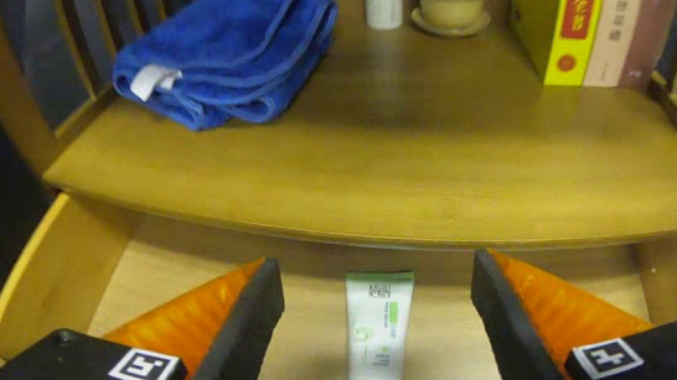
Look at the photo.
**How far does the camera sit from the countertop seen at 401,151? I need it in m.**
0.287 meters.

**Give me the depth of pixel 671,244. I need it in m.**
0.240 meters.

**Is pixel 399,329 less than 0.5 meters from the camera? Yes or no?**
Yes.

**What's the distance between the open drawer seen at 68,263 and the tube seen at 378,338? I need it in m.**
0.267 meters.

